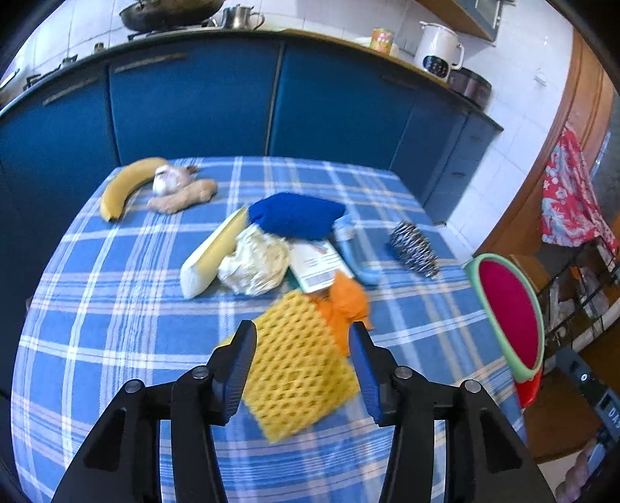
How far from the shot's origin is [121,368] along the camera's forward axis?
0.135m

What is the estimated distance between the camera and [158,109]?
14.11 inches

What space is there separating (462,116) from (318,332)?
1.090 metres

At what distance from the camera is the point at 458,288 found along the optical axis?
0.256 m

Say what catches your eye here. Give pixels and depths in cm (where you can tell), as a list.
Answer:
- banana (124, 185): 24.7 cm
- small carton (316, 267): 21.3 cm
- orange crumpled wrapper (349, 305): 19.2 cm
- yellow foam net (302, 371)
- blue checked tablecloth (116, 309): 16.5 cm
- steel scrubber (415, 247): 24.2 cm

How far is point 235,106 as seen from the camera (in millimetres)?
440

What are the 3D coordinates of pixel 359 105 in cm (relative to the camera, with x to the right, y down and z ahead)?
(15.4, -44.6, 55.2)

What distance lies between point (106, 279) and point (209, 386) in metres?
0.203

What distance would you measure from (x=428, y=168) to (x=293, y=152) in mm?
653

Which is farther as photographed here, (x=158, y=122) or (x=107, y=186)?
(x=158, y=122)

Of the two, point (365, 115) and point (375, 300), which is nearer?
point (375, 300)

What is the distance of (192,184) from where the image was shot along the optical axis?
0.860 feet

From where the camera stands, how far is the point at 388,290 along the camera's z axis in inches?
9.21

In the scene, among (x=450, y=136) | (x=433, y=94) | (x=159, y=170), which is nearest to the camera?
(x=159, y=170)

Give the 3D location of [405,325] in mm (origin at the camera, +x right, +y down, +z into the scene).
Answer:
(97, 59, 210)

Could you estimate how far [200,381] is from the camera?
0.069m

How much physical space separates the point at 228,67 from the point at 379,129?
1.600ft

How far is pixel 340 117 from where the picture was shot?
0.565 meters
